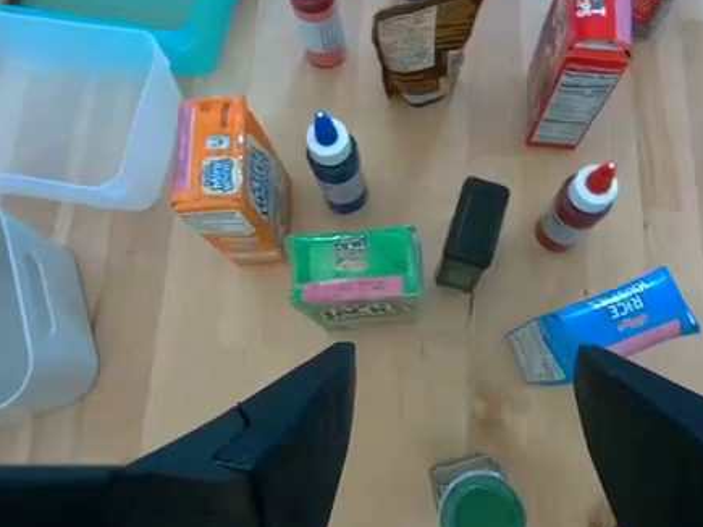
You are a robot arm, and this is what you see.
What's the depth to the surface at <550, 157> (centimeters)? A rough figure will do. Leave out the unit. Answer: 42
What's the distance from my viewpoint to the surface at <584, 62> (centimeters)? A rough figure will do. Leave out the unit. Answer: 31
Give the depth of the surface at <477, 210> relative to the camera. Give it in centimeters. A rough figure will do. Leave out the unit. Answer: 33
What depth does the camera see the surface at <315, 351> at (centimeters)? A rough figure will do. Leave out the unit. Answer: 40
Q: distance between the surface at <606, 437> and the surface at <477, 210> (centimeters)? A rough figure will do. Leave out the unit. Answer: 25
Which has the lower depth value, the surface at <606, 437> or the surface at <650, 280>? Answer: surface at <606, 437>
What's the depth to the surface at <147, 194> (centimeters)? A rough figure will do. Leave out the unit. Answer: 43
